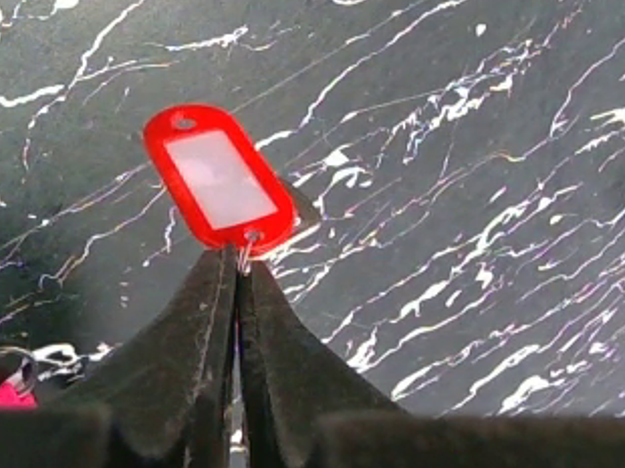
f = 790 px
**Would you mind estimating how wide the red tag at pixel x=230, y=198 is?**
2.0 cm.

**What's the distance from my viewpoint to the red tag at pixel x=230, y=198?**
15.3 cm.

